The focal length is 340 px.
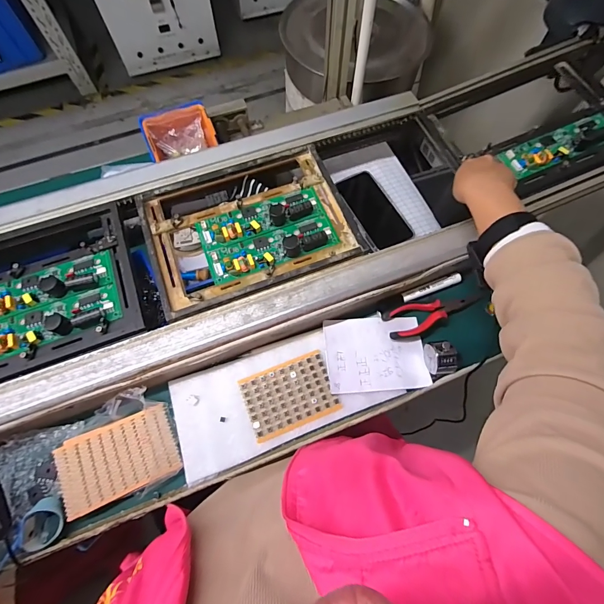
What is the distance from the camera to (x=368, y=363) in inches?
19.07

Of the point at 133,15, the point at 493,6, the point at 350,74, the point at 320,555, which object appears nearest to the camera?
the point at 320,555

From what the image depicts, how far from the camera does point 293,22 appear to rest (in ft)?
3.336

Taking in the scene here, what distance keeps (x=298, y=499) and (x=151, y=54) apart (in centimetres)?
222.6

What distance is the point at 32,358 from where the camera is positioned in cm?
44.2

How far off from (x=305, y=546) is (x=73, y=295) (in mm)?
445

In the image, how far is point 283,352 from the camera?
48.9 cm

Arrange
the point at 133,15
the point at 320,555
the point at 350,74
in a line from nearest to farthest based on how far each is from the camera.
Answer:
the point at 320,555 → the point at 350,74 → the point at 133,15

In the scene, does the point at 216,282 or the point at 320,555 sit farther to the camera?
the point at 216,282

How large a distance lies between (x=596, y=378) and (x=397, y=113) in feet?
1.727

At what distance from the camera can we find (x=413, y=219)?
2.072 ft

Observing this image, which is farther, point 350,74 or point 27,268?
point 350,74

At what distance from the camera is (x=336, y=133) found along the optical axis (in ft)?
1.931

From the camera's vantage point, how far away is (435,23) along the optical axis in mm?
1138

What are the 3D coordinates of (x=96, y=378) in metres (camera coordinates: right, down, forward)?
(-0.256, 0.096, 0.421)

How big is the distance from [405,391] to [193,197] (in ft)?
1.529

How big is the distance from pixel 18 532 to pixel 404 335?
1.792 feet

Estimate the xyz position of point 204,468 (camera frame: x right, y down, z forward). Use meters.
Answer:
(-0.127, 0.216, 0.438)

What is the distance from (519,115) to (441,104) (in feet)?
1.947

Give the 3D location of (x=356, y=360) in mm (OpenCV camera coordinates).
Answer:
(78, 85, 485)

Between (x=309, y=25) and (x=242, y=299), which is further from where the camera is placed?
(x=309, y=25)

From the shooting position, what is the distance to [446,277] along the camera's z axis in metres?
0.528

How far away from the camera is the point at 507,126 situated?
40.35 inches
